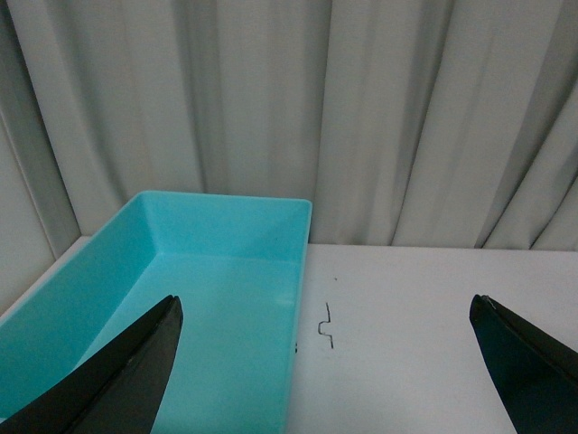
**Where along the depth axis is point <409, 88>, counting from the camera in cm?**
Approximately 43.4cm.

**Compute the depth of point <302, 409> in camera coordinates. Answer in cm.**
Approximately 34.1cm.

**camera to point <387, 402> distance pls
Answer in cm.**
Approximately 34.8cm.

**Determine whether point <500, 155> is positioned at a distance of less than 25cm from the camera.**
No.

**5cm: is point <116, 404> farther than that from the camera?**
Yes.

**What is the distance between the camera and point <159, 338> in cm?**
Approximately 8.5cm.

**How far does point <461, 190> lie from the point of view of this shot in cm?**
Approximately 50.0cm.

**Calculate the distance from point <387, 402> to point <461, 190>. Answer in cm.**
Approximately 30.3cm.

